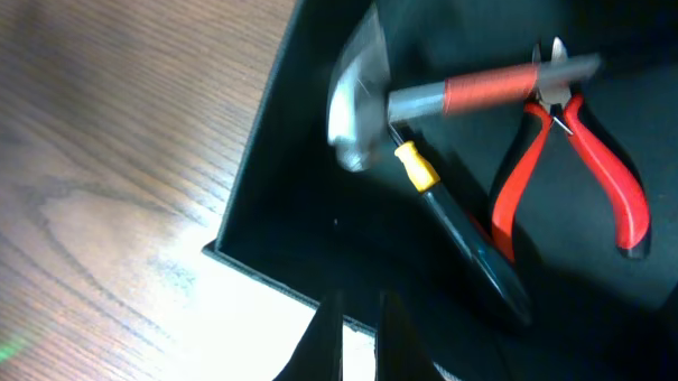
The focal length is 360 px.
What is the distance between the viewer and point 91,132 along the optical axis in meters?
0.217

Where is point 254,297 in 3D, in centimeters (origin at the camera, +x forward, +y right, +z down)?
(21.5, -5.0, 6.3)

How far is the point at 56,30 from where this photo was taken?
21.1 centimetres

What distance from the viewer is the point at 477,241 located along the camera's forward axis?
168 mm

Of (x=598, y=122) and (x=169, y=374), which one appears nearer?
(x=598, y=122)

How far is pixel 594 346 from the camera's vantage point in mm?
181

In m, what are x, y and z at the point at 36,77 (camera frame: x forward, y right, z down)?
(0.218, -0.182, -0.068)

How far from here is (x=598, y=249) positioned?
17.7cm

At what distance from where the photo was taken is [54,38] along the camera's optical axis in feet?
0.696

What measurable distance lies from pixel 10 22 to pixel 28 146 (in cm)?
7.3

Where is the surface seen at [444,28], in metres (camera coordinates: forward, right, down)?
(0.175, 0.051, -0.078)

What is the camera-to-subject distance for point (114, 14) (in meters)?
0.204

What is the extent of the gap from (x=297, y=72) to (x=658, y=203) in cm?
17.7

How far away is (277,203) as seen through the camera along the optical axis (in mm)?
171

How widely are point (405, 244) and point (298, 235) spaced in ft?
0.196

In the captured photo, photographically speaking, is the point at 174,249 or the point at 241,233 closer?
the point at 241,233

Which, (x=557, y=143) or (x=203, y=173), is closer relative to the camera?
(x=557, y=143)

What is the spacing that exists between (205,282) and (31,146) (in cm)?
13.9

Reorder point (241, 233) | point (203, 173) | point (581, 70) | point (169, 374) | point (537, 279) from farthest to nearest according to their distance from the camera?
point (169, 374) > point (203, 173) > point (537, 279) > point (581, 70) > point (241, 233)

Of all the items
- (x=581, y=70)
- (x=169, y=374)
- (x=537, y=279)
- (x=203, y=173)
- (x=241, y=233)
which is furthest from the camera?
(x=169, y=374)

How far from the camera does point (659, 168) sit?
167 millimetres

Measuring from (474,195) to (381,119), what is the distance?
6.1 cm

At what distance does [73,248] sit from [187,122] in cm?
11.6
